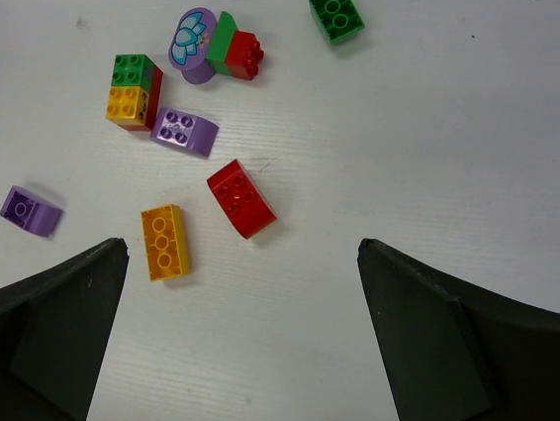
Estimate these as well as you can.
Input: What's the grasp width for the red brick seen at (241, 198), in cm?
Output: About 3.2 centimetres across.
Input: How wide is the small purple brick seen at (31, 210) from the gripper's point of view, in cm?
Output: I'd say 3.4 centimetres.
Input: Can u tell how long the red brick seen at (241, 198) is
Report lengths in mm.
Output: I'd guess 61 millimetres.
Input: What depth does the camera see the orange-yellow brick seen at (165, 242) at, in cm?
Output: Somewhere near 35.2 centimetres.
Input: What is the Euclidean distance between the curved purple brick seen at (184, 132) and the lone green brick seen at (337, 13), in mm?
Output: Straight line: 171 millimetres.
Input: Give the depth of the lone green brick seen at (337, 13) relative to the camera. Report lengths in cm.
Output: I'd estimate 33.9 centimetres.
